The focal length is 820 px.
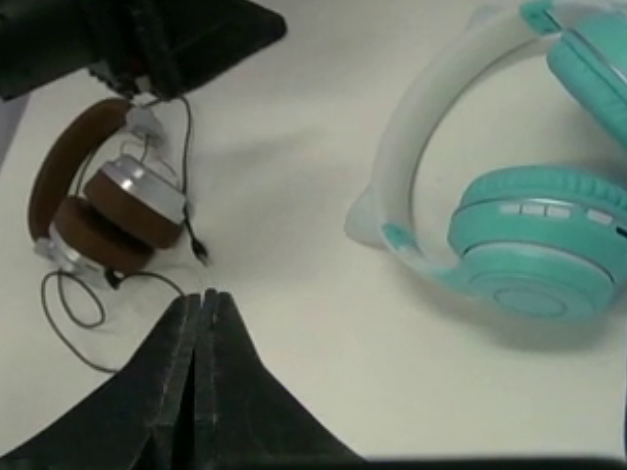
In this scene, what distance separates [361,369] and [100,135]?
1.216ft

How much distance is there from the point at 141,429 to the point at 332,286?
1.424ft

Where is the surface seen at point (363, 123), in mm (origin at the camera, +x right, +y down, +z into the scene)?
(32, -75, 554)

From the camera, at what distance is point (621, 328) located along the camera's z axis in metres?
0.401

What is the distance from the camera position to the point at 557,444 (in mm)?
398

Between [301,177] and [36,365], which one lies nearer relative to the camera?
[301,177]

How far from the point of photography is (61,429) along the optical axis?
0.281 ft

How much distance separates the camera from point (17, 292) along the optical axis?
0.728 meters

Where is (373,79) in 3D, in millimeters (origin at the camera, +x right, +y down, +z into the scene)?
(40, -106, 563)

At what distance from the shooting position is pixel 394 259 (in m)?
0.498

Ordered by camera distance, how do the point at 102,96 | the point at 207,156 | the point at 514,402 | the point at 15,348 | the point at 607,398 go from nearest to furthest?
the point at 607,398, the point at 514,402, the point at 207,156, the point at 15,348, the point at 102,96

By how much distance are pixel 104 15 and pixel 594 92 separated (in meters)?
0.229

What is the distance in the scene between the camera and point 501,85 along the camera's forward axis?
497mm

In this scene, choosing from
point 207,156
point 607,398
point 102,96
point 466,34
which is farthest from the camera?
point 102,96

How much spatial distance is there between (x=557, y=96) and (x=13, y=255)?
1.704 ft

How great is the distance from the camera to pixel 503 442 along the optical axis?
414 millimetres

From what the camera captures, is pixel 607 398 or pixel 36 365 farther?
pixel 36 365

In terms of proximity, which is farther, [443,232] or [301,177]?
[301,177]

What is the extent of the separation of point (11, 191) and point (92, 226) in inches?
10.55

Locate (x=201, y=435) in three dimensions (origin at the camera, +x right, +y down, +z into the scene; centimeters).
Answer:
(-1.1, 2.0, 8.3)

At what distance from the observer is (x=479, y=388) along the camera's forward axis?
432mm

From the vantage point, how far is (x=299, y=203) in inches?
22.08

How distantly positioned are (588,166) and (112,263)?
0.336m
